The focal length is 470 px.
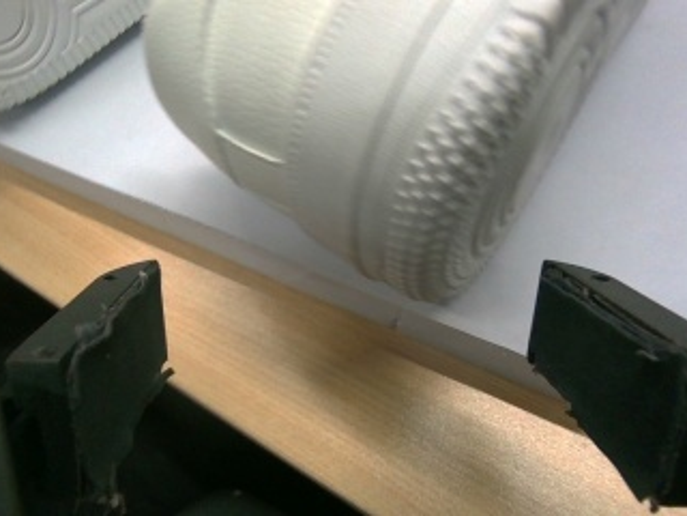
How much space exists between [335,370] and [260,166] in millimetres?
72

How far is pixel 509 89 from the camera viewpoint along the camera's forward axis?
7.2cm

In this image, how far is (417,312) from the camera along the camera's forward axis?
13.6 centimetres

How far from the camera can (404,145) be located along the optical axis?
0.08 m

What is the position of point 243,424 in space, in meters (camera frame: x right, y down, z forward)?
(-0.030, 0.050, 0.139)

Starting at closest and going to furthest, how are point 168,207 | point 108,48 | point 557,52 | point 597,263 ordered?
point 557,52 → point 597,263 → point 168,207 → point 108,48

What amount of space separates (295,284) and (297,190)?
0.07 meters

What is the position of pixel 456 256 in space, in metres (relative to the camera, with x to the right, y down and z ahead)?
(0.023, 0.000, 0.097)

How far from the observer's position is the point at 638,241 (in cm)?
14.3

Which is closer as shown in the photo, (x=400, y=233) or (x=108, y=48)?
(x=400, y=233)

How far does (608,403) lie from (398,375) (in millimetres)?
73

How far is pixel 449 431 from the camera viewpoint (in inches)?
5.33

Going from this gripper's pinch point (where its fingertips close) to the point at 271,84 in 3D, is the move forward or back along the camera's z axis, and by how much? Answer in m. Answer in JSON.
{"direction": "back", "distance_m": 0.021}

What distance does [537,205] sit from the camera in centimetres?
15.2

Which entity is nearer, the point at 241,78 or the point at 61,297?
the point at 241,78

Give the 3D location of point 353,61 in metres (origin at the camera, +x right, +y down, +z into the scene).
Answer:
(0.002, -0.034, 0.080)

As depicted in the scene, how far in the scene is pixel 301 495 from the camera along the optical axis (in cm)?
12.8

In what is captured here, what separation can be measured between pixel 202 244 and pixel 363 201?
101 millimetres

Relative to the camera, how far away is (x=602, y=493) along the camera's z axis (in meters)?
0.12

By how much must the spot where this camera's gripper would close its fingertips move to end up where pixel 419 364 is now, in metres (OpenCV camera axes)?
(0.023, 0.026, 0.033)

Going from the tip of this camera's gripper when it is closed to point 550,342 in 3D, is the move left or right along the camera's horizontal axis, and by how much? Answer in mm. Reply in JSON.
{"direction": "right", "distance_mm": 40}

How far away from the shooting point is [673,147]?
16.1 centimetres

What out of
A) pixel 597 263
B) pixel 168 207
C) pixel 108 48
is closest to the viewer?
pixel 597 263

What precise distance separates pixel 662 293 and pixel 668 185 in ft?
0.13

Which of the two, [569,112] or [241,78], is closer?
[241,78]

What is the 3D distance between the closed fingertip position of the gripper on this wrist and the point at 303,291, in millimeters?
49

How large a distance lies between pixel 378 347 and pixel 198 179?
89 millimetres
